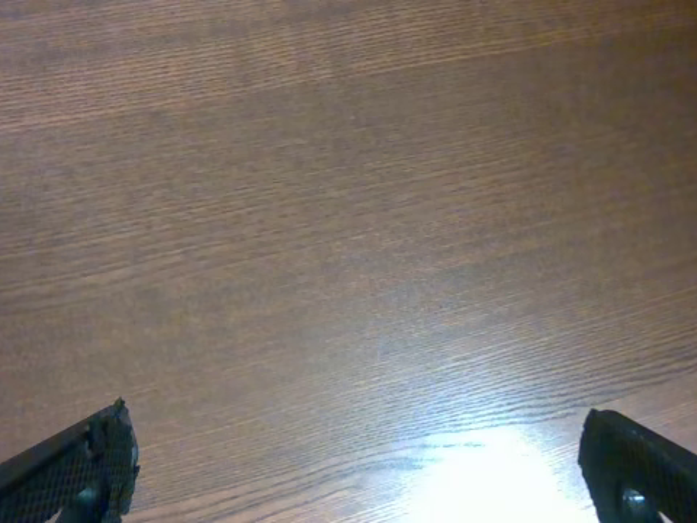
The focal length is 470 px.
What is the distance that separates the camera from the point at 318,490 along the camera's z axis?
1.036 ft

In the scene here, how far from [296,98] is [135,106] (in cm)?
9.9

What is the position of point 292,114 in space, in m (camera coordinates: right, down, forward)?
(-0.036, -0.096, 0.308)

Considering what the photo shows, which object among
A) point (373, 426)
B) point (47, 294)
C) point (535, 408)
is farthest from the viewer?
point (535, 408)

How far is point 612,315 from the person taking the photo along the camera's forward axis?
35.7 cm

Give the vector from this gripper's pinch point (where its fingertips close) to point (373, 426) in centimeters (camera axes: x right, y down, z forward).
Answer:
(1.5, 7.8, 22.7)

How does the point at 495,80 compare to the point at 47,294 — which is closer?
the point at 47,294

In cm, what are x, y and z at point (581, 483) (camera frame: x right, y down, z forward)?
(17.9, 17.0, 35.5)

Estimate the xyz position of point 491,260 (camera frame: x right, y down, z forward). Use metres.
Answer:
(0.103, -0.001, 0.336)

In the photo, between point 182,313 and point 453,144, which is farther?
point 453,144

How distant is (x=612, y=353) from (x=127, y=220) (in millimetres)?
359

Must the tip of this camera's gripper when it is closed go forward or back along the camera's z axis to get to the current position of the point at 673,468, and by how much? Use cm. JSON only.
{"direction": "back", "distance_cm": 2.7}

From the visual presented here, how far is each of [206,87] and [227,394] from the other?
0.195 m

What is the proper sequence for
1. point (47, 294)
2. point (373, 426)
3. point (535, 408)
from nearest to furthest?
point (47, 294) < point (373, 426) < point (535, 408)

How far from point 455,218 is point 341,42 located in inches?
5.57

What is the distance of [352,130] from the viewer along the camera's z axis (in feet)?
1.035

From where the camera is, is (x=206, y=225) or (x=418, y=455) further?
(x=418, y=455)

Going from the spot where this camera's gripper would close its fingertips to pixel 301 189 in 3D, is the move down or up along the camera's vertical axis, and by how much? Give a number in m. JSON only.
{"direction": "up", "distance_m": 0.082}

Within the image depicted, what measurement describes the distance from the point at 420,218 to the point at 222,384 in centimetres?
17.0

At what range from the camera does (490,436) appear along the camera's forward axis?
339mm

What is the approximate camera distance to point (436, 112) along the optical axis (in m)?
0.326

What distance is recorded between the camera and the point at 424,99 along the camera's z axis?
32.5 centimetres

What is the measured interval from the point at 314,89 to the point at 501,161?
14.2 cm

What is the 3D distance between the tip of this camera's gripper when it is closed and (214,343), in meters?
0.225

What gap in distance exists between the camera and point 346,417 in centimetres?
31.8

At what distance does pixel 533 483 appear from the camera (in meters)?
0.347

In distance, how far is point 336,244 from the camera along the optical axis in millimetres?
315
